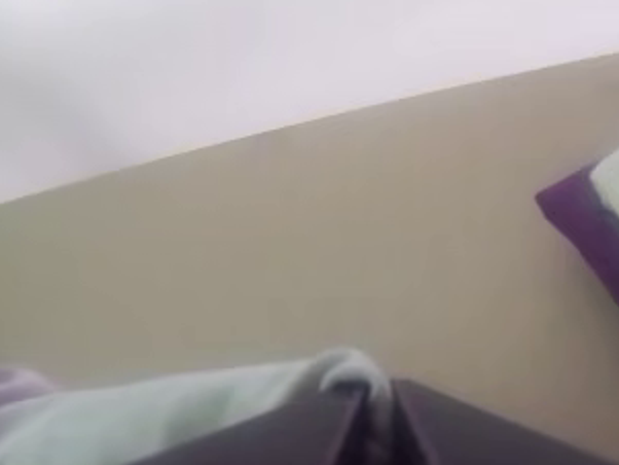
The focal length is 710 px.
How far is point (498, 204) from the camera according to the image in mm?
463

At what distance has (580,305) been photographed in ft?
1.281

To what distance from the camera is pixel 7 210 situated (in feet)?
2.811

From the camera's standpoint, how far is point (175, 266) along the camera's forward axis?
1.990ft

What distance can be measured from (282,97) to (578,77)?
1.229 ft

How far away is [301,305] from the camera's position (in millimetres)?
505

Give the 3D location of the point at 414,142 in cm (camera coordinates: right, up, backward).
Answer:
(8.0, 6.9, -53.6)

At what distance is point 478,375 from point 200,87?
520 millimetres

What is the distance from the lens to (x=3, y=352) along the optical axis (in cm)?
68.4

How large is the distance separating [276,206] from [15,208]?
1.442ft

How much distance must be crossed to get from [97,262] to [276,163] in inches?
8.26

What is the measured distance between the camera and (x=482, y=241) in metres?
0.454

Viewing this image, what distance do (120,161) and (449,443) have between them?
94.0 centimetres

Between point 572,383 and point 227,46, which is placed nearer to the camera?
point 572,383

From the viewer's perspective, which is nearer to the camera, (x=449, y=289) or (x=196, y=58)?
(x=449, y=289)

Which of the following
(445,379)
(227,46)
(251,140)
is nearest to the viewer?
(445,379)

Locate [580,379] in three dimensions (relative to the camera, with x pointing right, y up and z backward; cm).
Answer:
(14.9, -8.3, -36.6)

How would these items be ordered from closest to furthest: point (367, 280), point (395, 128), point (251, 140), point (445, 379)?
1. point (445, 379)
2. point (367, 280)
3. point (395, 128)
4. point (251, 140)

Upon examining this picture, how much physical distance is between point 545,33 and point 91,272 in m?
0.493

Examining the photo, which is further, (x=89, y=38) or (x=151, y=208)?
(x=89, y=38)

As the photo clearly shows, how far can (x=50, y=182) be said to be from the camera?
41.31 inches

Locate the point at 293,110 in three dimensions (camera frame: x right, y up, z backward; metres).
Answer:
(-0.020, 0.138, -0.792)

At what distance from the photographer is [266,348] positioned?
0.500m
